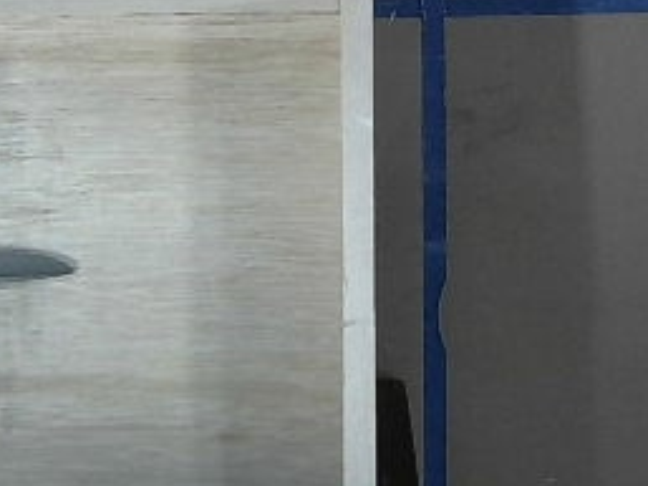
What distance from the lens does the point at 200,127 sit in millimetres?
383

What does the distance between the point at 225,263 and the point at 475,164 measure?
150 mm

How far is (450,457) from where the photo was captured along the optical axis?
524mm

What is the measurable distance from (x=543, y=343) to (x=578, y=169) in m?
0.078

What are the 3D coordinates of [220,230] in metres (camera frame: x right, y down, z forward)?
(-0.034, -0.004, 0.389)

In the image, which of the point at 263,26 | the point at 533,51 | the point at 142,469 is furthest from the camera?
the point at 533,51

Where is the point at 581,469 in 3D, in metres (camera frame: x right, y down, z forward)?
(0.114, 0.100, 0.522)

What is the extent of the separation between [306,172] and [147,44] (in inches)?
2.63

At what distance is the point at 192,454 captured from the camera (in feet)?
1.304

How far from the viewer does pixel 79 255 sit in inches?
15.50

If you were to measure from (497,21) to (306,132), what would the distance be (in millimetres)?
144

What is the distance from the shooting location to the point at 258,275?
0.389 meters

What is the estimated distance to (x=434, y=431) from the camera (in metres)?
0.522

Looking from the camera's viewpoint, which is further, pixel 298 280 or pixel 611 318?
pixel 611 318

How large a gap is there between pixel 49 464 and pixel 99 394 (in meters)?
0.029

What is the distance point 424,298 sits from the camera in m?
0.510

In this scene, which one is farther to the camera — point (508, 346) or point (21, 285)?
point (508, 346)

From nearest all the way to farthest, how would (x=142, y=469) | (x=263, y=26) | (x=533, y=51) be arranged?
(x=263, y=26)
(x=142, y=469)
(x=533, y=51)

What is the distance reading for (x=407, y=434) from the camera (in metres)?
0.463

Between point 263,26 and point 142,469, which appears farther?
point 142,469

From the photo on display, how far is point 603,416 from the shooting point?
1.697ft

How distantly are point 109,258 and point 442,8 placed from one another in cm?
18.4

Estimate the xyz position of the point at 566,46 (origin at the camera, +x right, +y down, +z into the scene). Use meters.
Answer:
(0.103, -0.083, 0.486)
